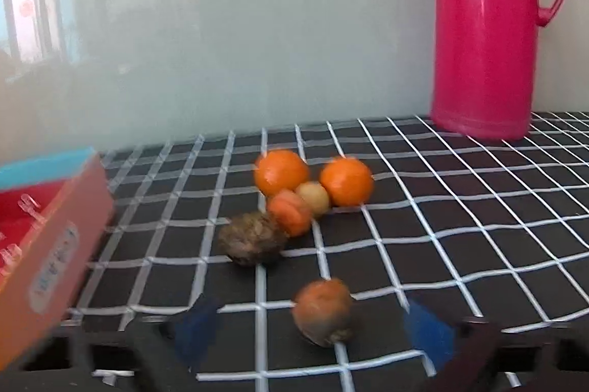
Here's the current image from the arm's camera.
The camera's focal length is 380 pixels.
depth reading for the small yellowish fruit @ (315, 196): 10.7 inches
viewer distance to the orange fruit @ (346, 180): 11.0 inches
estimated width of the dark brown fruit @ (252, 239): 1.6 inches
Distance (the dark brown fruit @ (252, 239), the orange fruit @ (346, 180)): 3.5 inches
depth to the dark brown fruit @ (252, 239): 9.0 inches
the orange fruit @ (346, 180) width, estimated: 1.6 inches
